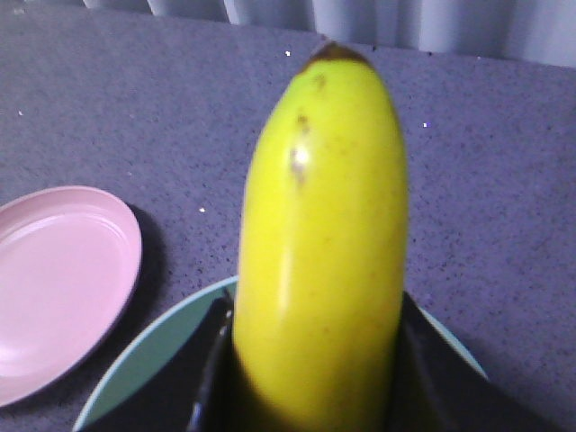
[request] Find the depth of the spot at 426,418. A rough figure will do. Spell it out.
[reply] sixty-nine millimetres
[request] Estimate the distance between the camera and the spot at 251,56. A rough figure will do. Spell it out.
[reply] five hundred forty-three millimetres
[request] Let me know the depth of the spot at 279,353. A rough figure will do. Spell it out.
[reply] seventy-nine millimetres
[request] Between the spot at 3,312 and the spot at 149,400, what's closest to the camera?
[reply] the spot at 149,400
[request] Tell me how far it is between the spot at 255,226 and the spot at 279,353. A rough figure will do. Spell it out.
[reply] twenty-four millimetres
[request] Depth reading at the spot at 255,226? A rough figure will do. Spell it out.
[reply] eighty-five millimetres
